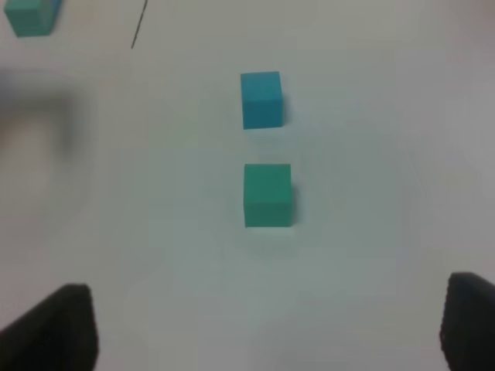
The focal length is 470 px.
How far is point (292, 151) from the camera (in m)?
0.467
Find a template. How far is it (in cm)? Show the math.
Pixel: (31, 17)
Endpoints: (8, 18), (56, 18)
Size in the image = 56 − 8 = 48 px
True size ≈ 5.8 cm
Distance from the camera = focal length × true size ÷ size in the image = 470 × 5.8 ÷ 48 = 56.8 cm
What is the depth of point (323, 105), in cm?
50.8
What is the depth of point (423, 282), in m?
0.380
